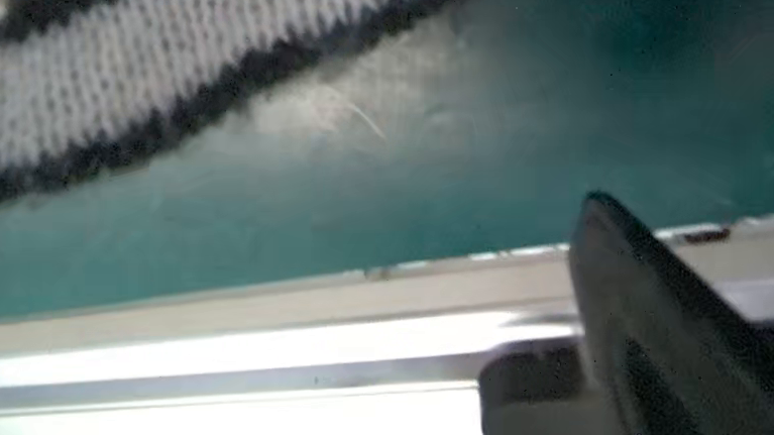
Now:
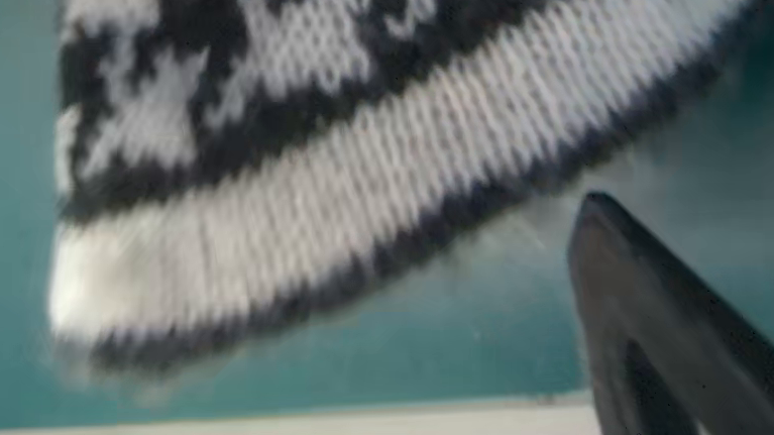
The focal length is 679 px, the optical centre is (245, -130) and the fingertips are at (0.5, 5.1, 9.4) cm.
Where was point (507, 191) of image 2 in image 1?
[306, 50]
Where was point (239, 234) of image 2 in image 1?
[39, 88]
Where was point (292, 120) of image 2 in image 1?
out of view
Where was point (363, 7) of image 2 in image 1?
out of view
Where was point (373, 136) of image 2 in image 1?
out of view
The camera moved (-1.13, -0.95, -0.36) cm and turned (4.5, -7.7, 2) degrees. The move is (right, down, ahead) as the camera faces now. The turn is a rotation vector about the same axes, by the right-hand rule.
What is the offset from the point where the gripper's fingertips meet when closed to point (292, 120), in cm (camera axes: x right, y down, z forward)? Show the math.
In image 1: out of view, so can't triangulate
Depth ≈ 10.5 cm
Right of the camera ≈ 0.7 cm
Down from the camera ≈ 3.6 cm
Offset = (right, down, depth) − fingertips = (0.7, 3.6, 10.5) − (0.5, 5.1, 9.4) = (0.2, -1.5, 1.1) cm
Is that point where the fingertips would close? no
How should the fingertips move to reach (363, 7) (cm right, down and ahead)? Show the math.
In image 1: out of view, so can't triangulate
Depth ≈ 10.4 cm
Right of the camera = (x − centre x) × depth ÷ focal length = (363 − 245) × 10.4 ÷ 679 = 1.8 cm
Down from the camera = (y − centre y) × depth ÷ focal length = (7 − (-130)) × 10.4 ÷ 679 = 2.1 cm
Offset = (right, down, depth) − fingertips = (1.8, 2.1, 10.4) − (0.5, 5.1, 9.4) = (1.3, -3.0, 1.0) cm
Is that point where the fingertips would close? no
